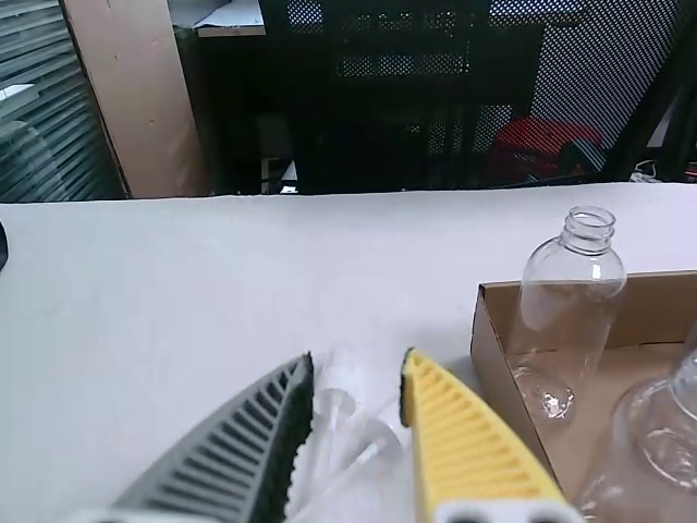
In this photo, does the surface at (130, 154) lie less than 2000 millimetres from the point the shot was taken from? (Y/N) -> Y.
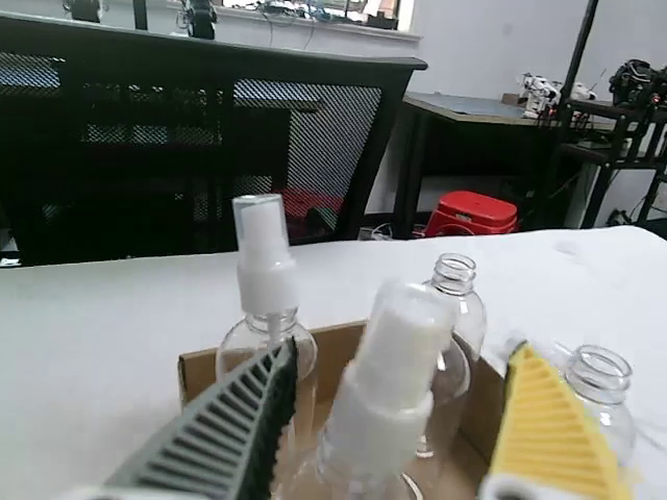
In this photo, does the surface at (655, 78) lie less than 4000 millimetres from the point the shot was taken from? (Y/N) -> Y.
